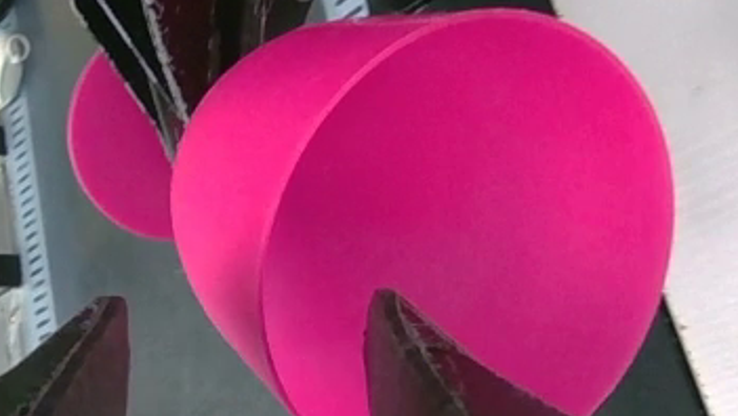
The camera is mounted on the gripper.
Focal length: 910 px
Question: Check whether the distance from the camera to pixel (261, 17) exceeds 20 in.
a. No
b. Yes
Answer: a.

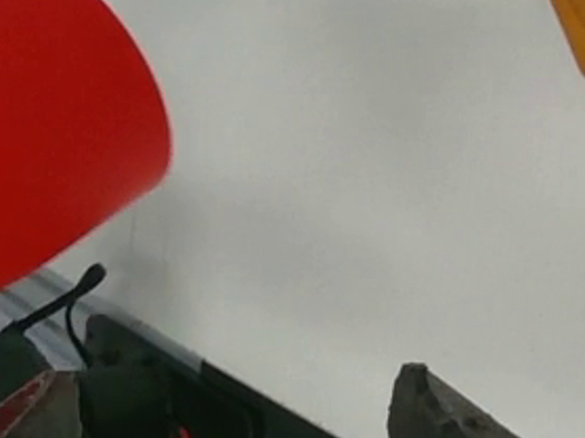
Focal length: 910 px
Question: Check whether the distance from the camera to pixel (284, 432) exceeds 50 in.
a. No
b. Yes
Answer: a.

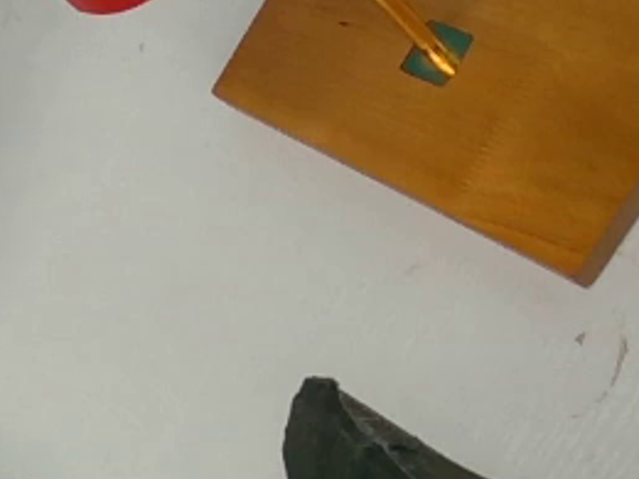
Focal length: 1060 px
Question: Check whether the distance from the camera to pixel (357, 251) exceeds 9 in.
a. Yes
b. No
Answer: a.

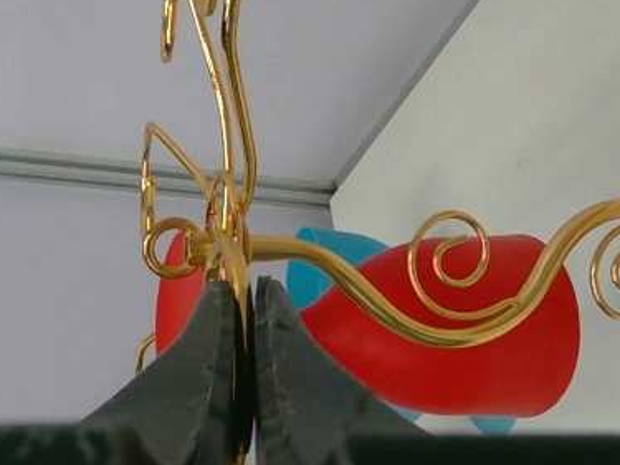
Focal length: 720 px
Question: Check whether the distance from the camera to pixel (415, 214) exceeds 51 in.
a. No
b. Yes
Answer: a.

